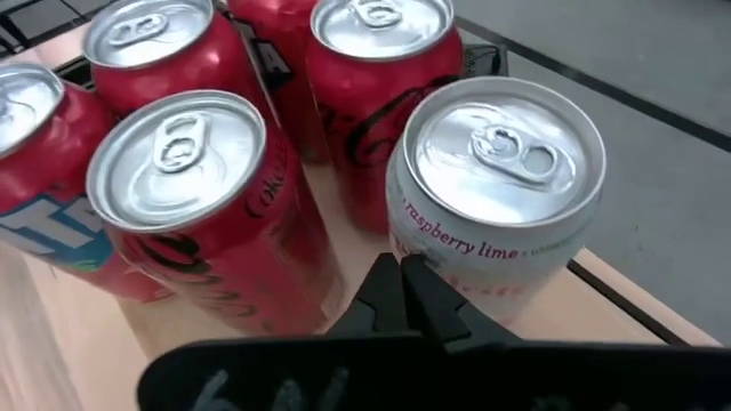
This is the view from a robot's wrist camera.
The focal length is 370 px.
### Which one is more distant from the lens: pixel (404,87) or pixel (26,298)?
pixel (26,298)

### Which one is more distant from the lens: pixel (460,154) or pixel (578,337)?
pixel (578,337)

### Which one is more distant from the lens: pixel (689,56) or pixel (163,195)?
pixel (689,56)

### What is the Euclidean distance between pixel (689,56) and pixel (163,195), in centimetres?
195.0 centimetres

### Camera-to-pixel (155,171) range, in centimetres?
10.9 centimetres

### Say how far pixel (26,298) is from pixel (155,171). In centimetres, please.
26.8 centimetres

